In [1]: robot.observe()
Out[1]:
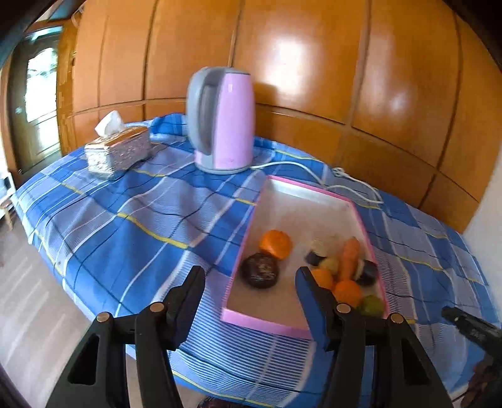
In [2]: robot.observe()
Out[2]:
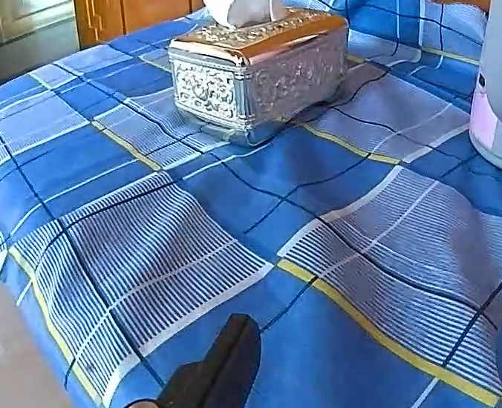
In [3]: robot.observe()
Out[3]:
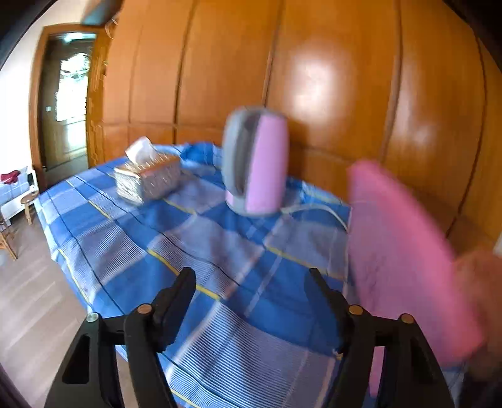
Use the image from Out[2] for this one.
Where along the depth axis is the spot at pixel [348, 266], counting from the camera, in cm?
It's 28.3 cm away.

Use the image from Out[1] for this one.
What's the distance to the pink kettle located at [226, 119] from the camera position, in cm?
Its depth is about 36.0 cm.

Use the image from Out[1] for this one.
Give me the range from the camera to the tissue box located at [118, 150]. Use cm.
Roughly 36.2 cm from the viewpoint.

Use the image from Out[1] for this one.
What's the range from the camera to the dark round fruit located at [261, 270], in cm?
Approximately 20.2 cm.

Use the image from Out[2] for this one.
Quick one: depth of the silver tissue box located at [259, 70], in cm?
Approximately 40.2 cm.

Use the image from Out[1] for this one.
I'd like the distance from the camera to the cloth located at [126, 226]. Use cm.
Somewhere near 25.6 cm.

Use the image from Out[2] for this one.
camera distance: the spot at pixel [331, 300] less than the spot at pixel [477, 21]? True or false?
True.

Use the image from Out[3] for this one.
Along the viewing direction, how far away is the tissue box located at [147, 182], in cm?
That's 41.3 cm.

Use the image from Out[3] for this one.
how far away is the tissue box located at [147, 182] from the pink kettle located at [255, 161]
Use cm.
About 26.3 cm, straight-line.

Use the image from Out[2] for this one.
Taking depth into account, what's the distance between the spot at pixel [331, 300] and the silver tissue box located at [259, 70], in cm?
22.9 cm

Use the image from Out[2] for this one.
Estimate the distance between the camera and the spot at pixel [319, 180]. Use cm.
About 37.9 cm from the camera.

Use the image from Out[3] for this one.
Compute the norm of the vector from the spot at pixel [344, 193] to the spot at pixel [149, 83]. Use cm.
Around 94.5 cm, point to point.

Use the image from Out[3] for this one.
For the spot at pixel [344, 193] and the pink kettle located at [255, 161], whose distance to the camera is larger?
The spot at pixel [344, 193] is the more distant one.

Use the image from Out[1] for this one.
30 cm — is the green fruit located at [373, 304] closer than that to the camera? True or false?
True.

